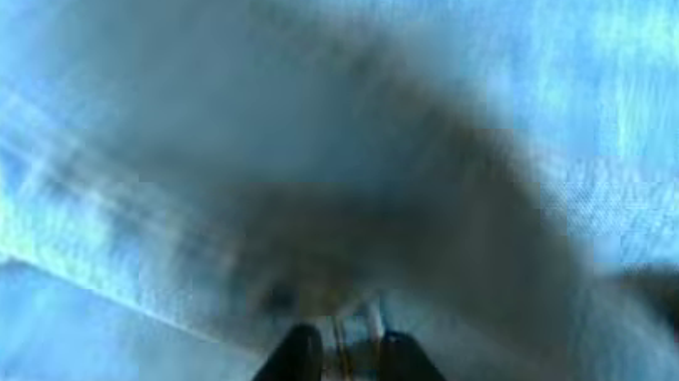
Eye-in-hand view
[request] Give me the range from the camera to the point at column 321, row 161. Answer in mm.
[reply] From where the picture was taken, the point at column 321, row 161 is about 141 mm away.
[request] What's the depth of the point at column 122, row 239 in this frame? Answer in mm.
[reply] Measured from the camera, the point at column 122, row 239 is 139 mm away.
[request] Give me the direct distance from the point at column 122, row 239 to the point at column 2, row 62. Answer in mm.
[reply] The point at column 122, row 239 and the point at column 2, row 62 are 59 mm apart.
[request] Determine the distance from the point at column 477, row 341 to the point at column 25, row 20. Answer in mm.
[reply] The point at column 477, row 341 and the point at column 25, row 20 are 146 mm apart.
[request] How much distance separates the camera from the point at column 2, row 62? Answer in mm.
[reply] From the lens, the point at column 2, row 62 is about 145 mm away.
[request] What distance is the point at column 477, row 341 from the camera at? Answer in mm.
[reply] Measured from the camera, the point at column 477, row 341 is 136 mm away.
[request] How much distance separates the camera from the point at column 153, row 239? Answer in mm.
[reply] Measured from the camera, the point at column 153, row 239 is 139 mm away.
[request] Using depth, how far is the point at column 321, row 161 from the point at column 153, row 239? Answer in mm.
[reply] Taking depth into account, the point at column 321, row 161 and the point at column 153, row 239 are 47 mm apart.
